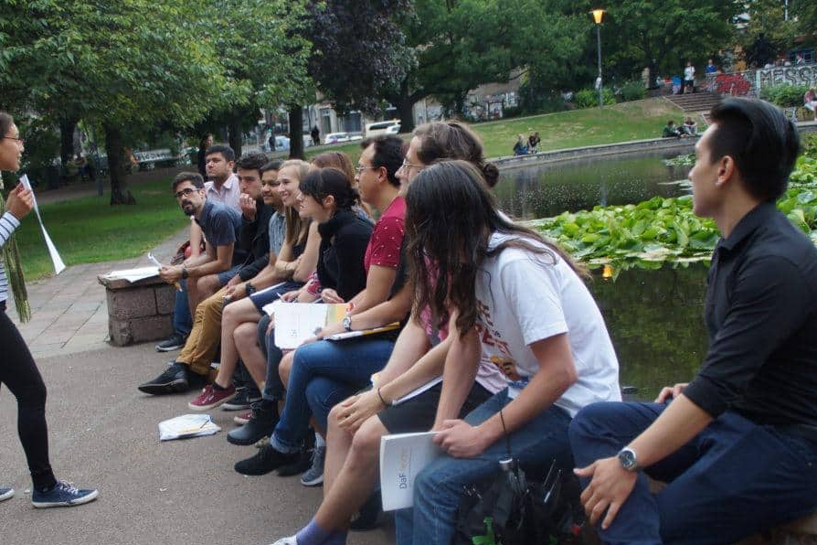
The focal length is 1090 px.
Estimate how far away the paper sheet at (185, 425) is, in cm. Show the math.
Edges: (158, 435), (220, 427)
Real size ≈ 32.8 cm
Size in the image = √((220 - 158)² + (435 - 427)²) = 63 px
Distance = focal length × real size / size in the image = 1090 × 32.8 / 63 = 567.5 cm
